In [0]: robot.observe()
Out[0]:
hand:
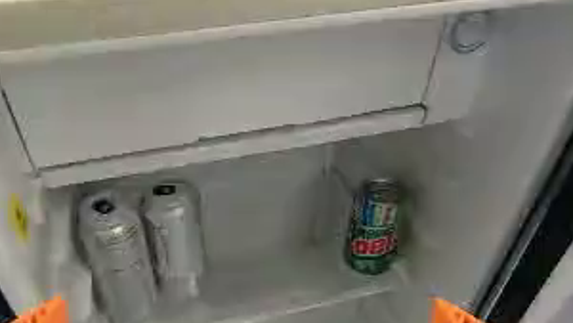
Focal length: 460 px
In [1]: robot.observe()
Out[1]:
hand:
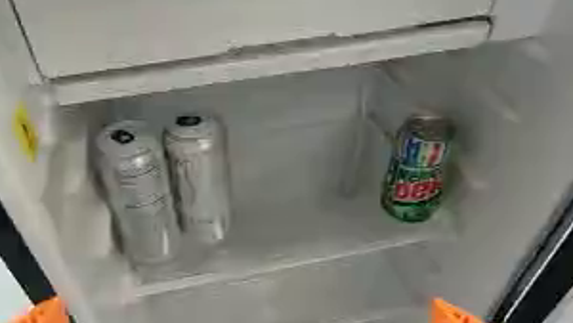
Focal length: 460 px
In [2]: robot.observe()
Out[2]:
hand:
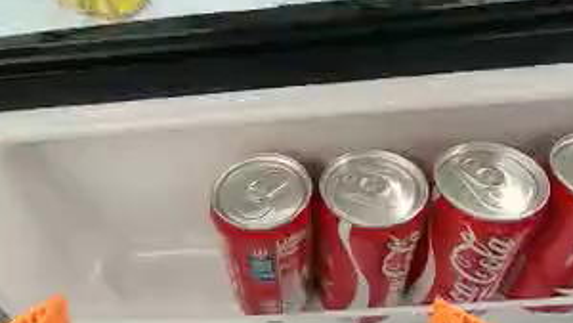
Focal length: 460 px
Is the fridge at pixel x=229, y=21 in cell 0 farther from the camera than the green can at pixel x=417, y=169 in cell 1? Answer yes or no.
No.
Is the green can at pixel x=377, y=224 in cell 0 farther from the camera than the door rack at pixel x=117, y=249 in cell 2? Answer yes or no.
Yes.
